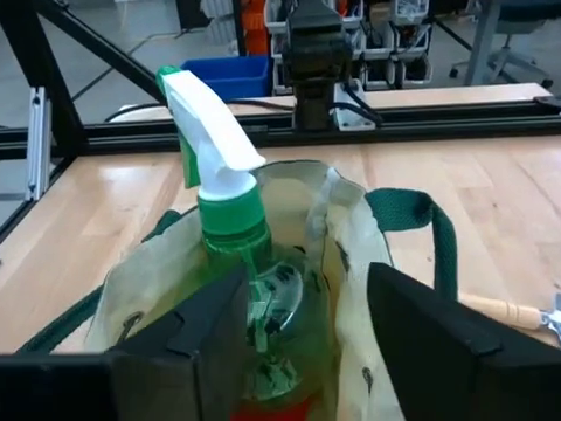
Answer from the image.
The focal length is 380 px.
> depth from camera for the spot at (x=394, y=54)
1983mm
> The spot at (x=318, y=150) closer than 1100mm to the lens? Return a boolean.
true
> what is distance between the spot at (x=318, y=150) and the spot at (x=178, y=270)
368mm
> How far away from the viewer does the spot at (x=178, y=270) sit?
194mm
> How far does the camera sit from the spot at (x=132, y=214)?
441mm
